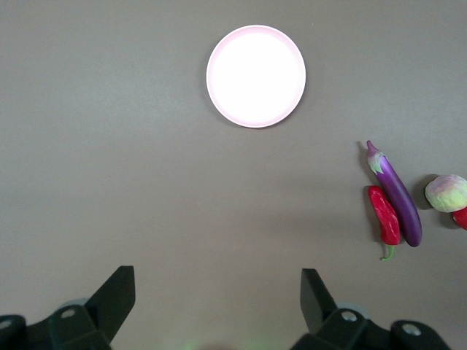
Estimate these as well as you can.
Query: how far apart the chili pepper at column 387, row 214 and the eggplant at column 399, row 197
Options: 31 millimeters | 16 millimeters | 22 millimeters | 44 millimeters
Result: 44 millimeters
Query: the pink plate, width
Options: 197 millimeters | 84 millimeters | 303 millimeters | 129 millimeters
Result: 197 millimeters
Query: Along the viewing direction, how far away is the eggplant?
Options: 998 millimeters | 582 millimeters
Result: 582 millimeters
